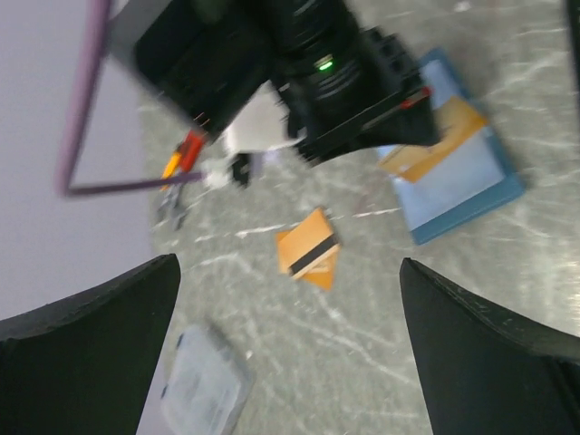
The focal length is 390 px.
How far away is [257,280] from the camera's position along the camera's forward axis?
0.556m

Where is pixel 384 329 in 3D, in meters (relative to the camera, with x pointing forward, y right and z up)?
(0.415, 0.102, -0.120)

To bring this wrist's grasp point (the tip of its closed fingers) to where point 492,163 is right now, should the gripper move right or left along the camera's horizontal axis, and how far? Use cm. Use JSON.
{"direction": "right", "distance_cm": 17.0}

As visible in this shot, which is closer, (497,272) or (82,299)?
(82,299)

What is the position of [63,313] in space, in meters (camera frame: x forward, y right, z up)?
(0.090, -0.051, -0.022)

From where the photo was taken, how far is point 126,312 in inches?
4.20

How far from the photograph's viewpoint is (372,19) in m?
0.409

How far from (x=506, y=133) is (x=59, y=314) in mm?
344

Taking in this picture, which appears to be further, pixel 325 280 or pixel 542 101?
pixel 325 280

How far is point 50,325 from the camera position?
8.2 cm

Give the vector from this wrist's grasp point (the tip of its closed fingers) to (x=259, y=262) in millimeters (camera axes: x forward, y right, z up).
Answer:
(403, -42, -45)

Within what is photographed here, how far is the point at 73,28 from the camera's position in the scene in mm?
720

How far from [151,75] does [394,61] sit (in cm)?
16.1

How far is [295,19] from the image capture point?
20.4cm

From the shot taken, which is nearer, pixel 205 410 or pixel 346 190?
pixel 346 190

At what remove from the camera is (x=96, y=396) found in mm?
93

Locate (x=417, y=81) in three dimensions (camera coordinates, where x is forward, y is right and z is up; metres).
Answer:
(0.249, 0.082, 0.088)

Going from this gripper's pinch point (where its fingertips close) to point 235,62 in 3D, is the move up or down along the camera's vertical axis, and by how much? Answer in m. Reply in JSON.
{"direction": "up", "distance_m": 0.093}

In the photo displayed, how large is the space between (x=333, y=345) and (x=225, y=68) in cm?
36.5

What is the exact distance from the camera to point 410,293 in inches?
5.23

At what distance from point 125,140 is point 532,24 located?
2.264 ft

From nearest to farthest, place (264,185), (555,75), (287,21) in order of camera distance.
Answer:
(287,21) → (555,75) → (264,185)

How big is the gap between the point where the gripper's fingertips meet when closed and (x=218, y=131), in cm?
8.9

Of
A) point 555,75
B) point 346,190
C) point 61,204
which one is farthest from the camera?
point 61,204

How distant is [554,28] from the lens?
0.971ft

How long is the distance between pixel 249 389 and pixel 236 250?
0.678ft

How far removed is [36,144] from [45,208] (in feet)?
0.351
